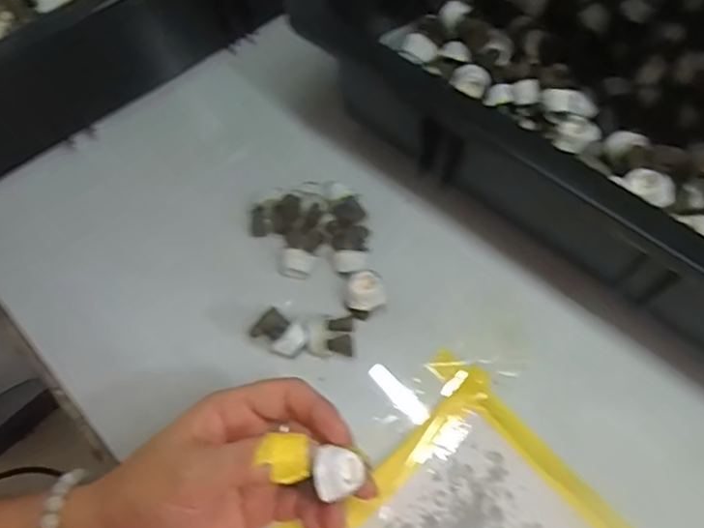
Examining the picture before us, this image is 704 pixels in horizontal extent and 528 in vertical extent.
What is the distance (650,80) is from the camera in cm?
33.9

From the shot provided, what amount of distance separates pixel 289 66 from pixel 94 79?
159 mm

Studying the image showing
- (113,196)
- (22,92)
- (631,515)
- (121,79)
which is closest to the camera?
(631,515)

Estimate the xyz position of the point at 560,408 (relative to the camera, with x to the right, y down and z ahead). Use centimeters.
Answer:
(11.6, 8.1, 32.2)

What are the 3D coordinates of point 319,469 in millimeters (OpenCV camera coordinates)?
(-14, 90, 258)

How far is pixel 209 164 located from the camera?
0.504m

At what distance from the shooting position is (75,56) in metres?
0.344

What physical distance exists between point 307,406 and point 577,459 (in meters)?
0.151

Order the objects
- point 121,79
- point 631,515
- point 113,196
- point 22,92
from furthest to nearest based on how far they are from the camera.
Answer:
point 113,196 → point 121,79 → point 22,92 → point 631,515

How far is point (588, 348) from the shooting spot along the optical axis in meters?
0.338

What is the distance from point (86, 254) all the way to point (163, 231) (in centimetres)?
6.4

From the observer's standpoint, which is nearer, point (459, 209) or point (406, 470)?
point (406, 470)

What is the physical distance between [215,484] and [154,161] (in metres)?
0.295

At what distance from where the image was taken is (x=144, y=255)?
0.526m

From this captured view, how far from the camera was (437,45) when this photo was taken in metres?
0.379

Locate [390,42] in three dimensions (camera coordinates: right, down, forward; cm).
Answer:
(2.5, -14.2, 36.9)

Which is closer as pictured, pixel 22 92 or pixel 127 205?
pixel 22 92

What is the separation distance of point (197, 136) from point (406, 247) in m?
0.227

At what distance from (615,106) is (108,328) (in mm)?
464

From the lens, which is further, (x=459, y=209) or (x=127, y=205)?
(x=127, y=205)

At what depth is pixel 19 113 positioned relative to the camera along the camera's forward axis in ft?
1.182

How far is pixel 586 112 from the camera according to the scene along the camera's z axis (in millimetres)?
330

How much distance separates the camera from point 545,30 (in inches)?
13.14
